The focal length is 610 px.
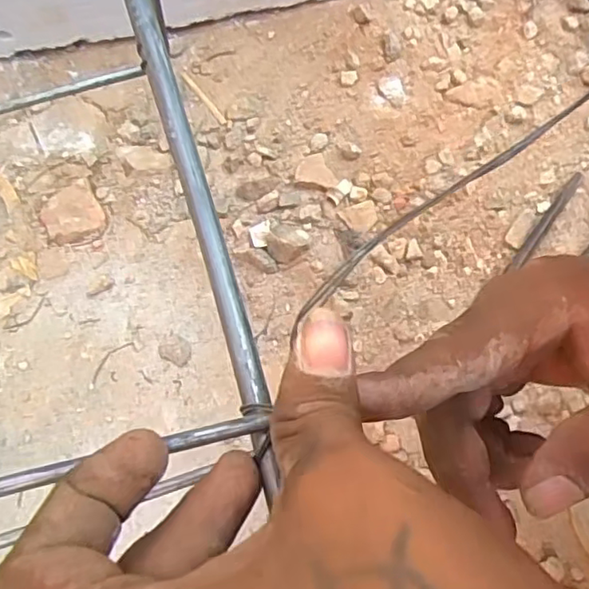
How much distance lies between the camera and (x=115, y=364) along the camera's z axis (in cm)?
44.2

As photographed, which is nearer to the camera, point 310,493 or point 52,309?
point 310,493

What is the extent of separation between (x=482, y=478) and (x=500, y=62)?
481 mm

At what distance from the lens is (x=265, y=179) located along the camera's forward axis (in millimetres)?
505

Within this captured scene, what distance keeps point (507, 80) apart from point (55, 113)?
403 mm

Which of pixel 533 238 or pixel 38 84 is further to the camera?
pixel 38 84

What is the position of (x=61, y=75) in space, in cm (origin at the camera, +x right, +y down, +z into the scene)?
(-21.3, -20.0, 55.8)

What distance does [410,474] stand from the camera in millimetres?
111

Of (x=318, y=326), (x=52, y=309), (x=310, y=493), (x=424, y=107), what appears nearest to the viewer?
(x=310, y=493)

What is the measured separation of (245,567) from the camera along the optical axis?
10.7cm

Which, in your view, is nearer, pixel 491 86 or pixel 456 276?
pixel 456 276

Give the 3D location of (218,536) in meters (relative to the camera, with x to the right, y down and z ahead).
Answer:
(-0.018, 0.058, 0.143)

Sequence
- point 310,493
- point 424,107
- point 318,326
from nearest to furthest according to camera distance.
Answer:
point 310,493 < point 318,326 < point 424,107

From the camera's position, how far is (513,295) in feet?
0.601

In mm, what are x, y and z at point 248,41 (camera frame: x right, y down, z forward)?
(-43, -239, 578)

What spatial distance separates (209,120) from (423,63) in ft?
0.667

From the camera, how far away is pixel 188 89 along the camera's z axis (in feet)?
1.810

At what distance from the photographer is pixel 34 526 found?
0.128 m

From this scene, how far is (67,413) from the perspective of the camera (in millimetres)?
426

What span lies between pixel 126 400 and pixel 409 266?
0.237 metres

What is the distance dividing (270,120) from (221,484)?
439 millimetres

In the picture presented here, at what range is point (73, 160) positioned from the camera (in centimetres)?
51.5
